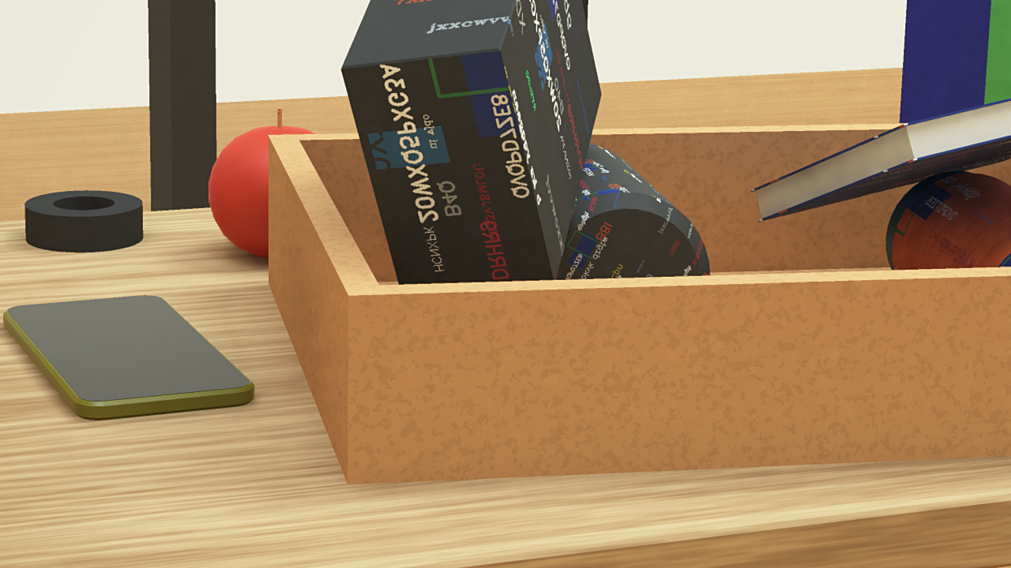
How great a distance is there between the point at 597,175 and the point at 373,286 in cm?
18.9

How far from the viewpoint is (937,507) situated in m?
0.974

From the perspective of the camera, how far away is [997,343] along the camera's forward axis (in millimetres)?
1017

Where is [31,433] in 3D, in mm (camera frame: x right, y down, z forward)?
(-191, 60, 1033)

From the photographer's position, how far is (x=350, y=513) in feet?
3.118

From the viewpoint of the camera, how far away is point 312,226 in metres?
1.072

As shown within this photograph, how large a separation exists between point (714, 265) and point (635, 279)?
0.305 m

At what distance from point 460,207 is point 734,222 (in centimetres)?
28.6

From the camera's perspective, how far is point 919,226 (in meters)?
1.177

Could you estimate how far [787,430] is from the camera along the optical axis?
101.0 cm

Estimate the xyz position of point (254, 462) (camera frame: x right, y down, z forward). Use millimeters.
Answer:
(-98, 70, 1004)

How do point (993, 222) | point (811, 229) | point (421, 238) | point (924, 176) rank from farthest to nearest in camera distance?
point (811, 229)
point (924, 176)
point (993, 222)
point (421, 238)

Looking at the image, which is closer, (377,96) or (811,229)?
(377,96)

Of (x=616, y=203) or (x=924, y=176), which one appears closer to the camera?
(x=616, y=203)

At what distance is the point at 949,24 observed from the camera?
4210 millimetres

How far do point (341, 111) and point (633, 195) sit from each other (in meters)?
4.633

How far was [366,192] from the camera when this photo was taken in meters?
1.249
